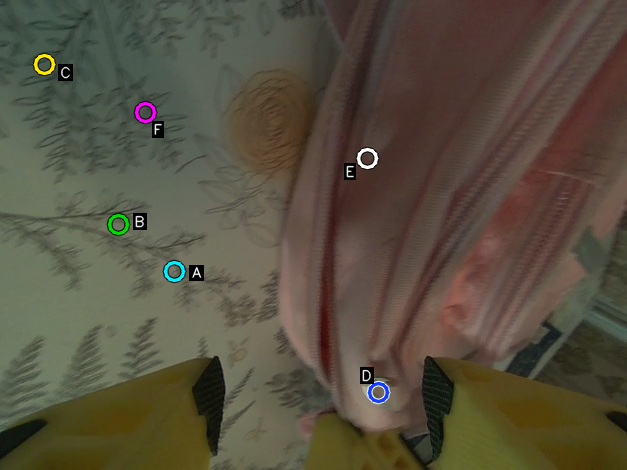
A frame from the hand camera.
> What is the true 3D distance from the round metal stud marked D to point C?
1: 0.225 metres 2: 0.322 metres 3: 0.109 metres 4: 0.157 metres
4: 0.157 metres
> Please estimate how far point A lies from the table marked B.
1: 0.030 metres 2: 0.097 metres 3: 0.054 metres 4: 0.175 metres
1: 0.030 metres
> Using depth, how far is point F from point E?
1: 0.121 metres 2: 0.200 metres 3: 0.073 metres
3: 0.073 metres
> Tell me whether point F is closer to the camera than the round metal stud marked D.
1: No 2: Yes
2: Yes
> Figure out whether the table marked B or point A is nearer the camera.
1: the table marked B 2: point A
1: the table marked B
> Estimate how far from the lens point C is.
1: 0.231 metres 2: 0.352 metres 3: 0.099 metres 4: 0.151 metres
3: 0.099 metres
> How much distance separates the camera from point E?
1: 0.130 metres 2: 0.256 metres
1: 0.130 metres
